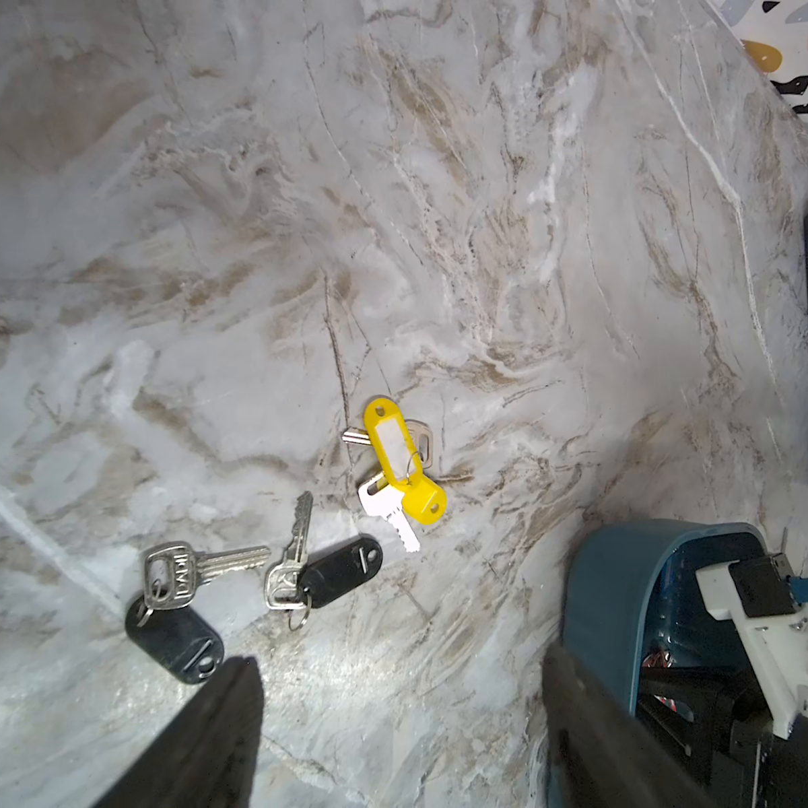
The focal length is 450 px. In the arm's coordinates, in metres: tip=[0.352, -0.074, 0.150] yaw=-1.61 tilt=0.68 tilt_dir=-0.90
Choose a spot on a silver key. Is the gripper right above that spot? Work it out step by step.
Silver key: pixel (283, 576)
Where the gripper would land: (252, 523)
Offset right in the picture ≈ 0.014 m
Offset up in the picture ≈ -0.026 m
Picture right, in the arm's axes = (cos(yaw), sin(yaw)) = (cos(-1.61), sin(-1.61)) = (-0.039, -0.999)
Picture up, in the arm's axes = (-sin(yaw), cos(yaw)) = (0.999, -0.039)
Move = offset right × picture right + offset up × picture up = 0.014 × (-0.039, -0.999) + (-0.026) × (0.999, -0.039) = (-0.027, -0.013) m
Target = tip + move = (0.352, -0.074) + (-0.027, -0.013) = (0.325, -0.087) m
Distance to move = √((-0.027)² + (-0.013)²) = 0.030 m
Lined up (within 0.02 m)? 0.030 ≥ 0.02, so no
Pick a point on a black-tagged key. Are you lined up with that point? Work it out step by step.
Black-tagged key: pixel (176, 637)
Where the gripper would land: (252, 523)
Offset right in the picture ≈ -0.033 m
Offset up in the picture ≈ -0.042 m
Picture right, in the arm's axes = (cos(yaw), sin(yaw)) = (cos(-1.61), sin(-1.61)) = (-0.039, -0.999)
Picture up, in the arm's axes = (-sin(yaw), cos(yaw)) = (0.999, -0.039)
Move = offset right × picture right + offset up × picture up = -0.033 × (-0.039, -0.999) + (-0.042) × (0.999, -0.039) = (-0.041, 0.035) m
Target = tip + move = (0.352, -0.074) + (-0.041, 0.035) = (0.311, -0.039) m
Distance to move = √((-0.041)² + 0.035²) = 0.054 m
Lined up (within 0.02 m)? 0.054 ≥ 0.02, so no
